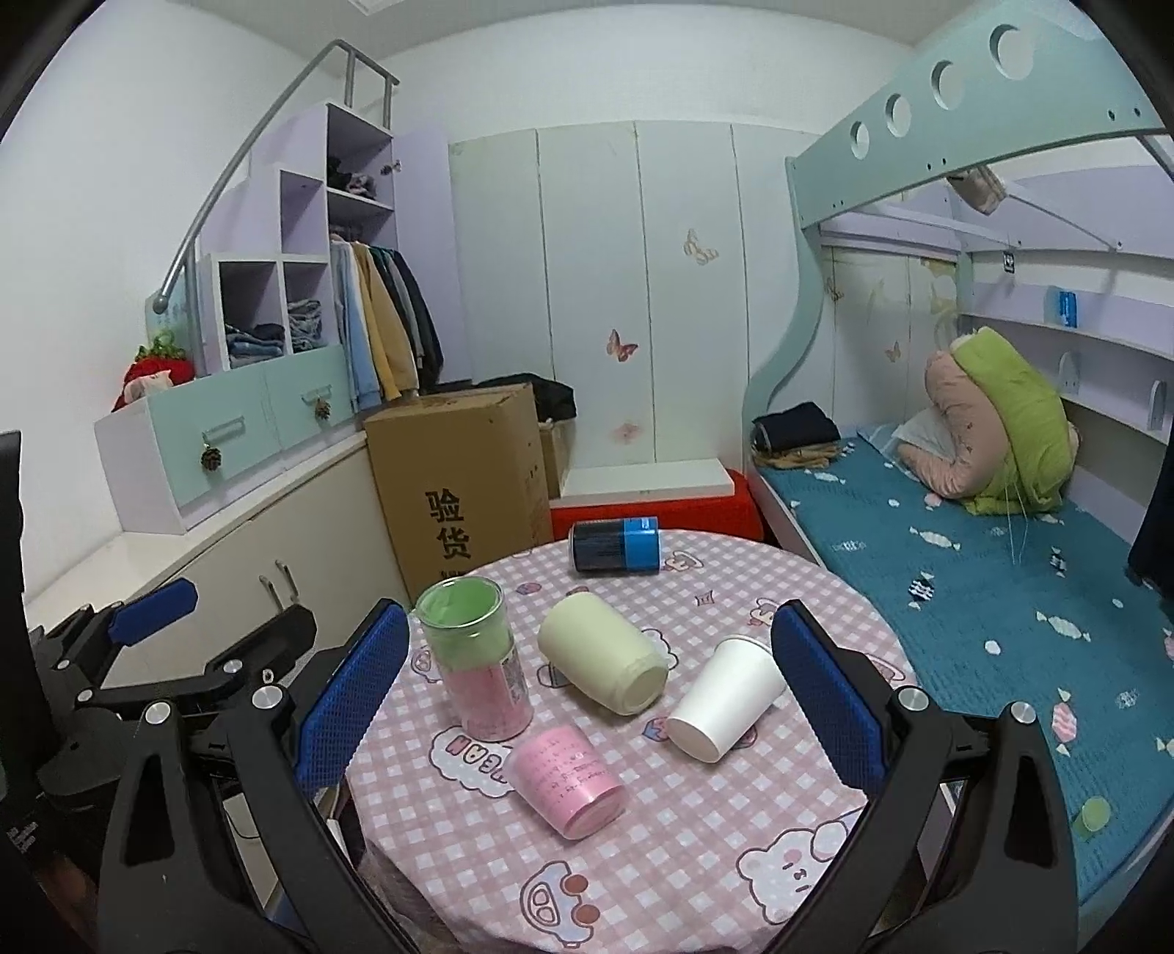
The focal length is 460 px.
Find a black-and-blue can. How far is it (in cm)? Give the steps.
Position in the image: (615, 544)
Opposite edges: (569, 547), (659, 546)
Size in the image = √((659 − 569)² + (547 − 546)²) = 90 px
True size ≈ 11.1 cm
Distance from the camera = focal length × true size ÷ size in the image = 460 × 11.1 ÷ 90 = 56.7 cm
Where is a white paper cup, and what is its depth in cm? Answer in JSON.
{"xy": [726, 697], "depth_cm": 29.5}
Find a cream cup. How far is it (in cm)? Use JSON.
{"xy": [605, 653], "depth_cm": 35.3}
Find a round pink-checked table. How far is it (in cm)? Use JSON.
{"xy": [734, 829], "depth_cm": 23.2}
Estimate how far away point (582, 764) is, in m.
0.255
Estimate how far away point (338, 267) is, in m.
1.191
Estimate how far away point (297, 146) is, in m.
0.979
